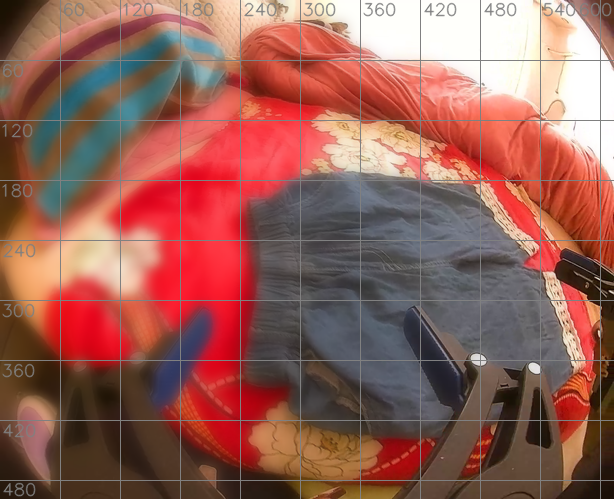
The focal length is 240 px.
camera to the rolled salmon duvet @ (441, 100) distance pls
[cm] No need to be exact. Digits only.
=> 50
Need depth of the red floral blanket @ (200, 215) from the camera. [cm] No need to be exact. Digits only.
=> 27
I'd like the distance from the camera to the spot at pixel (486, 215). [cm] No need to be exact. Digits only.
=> 37
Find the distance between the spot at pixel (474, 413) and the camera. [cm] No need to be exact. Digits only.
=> 4
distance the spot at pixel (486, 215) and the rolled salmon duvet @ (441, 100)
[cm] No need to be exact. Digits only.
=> 38
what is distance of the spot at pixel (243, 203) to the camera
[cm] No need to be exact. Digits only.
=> 29
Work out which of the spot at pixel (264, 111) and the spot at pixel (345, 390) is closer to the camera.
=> spot at pixel (345, 390)
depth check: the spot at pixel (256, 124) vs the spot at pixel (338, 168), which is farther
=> spot at pixel (256, 124)
